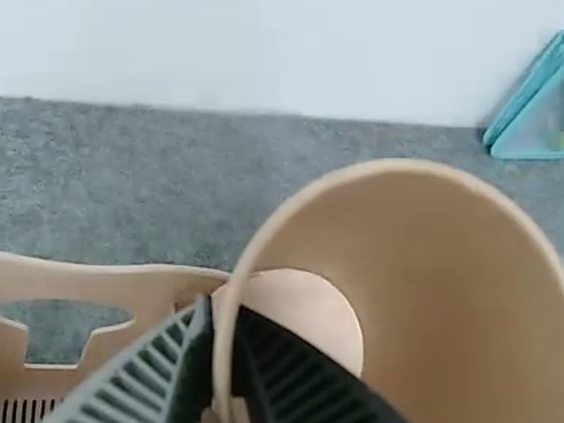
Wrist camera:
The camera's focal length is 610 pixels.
Given the surface at (173,411) and the surface at (11,244), return the one farther from the camera. Reply in plain English.
Answer: The farther one is the surface at (11,244).
What's the distance to the surface at (48,240) from the camera position? Reply in plain English.
Answer: It's about 36.6cm away.
What's the camera-distance offset of the surface at (204,316) beyond the surface at (299,388)? Reply in plain English.
Answer: I'd say 2.1cm.
What's the distance from my viewpoint to the surface at (131,374)? Reply in plain English.
Answer: Approximately 10.8cm.
Would the surface at (83,399) be more than 4.3cm from the camera in this shot?
Answer: Yes.
The surface at (173,411) from the surface at (131,374), distance? Reply in plain English.
Answer: Around 1.4cm, point to point.
